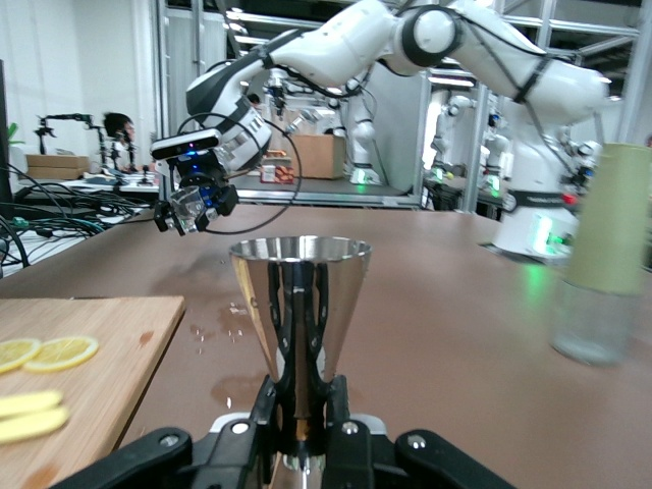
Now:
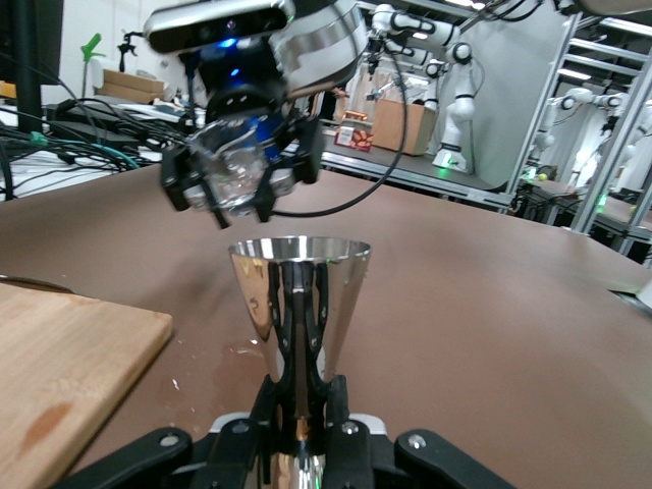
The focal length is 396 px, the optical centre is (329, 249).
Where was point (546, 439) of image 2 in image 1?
[410, 315]
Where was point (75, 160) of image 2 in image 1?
[53, 233]
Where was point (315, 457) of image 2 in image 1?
moved
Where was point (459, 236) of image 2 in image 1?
[370, 231]
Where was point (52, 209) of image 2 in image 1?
[63, 265]
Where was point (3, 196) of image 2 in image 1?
[21, 264]
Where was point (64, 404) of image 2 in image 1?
[148, 332]
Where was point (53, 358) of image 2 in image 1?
[130, 320]
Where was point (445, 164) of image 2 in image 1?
[361, 181]
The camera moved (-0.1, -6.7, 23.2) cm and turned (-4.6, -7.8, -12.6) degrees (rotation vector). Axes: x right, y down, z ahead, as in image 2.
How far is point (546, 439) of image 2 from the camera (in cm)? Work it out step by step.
Match in image 1: (410, 315)
Lens distortion: small
With the camera's turn undone = (410, 315) rotated by (4.6, 7.8, 12.6) degrees = (453, 307)
Shift in y = 307 − 439 = -132 px
Pixels from centre = 307 − 249 = 58 px
Depth = (focal length × move down − pixels from centre × move ahead) / shift = (396 × (-6.7) − 58 × 23.2) / (-132) = (-2653.2 − 1345.6) / (-132) = -3998.8 / (-132) = 30.3 cm
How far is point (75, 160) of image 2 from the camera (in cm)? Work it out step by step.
Match in image 1: (53, 233)
Lens distortion: small
With the camera's turn undone = (53, 233) rotated by (4.6, 7.8, 12.6) degrees = (136, 153)
Shift in x = 136 − 75 = 61 px
Pixels from centre = 136 − 329 = -193 px
Depth = (focal length × move right − pixels from centre × move ahead) / shift = (396 × (-0.1) − (-193) × 23.2) / 61 = (-39.6 − (-4477.6)) / 61 = 4438 / 61 = 72.8 cm
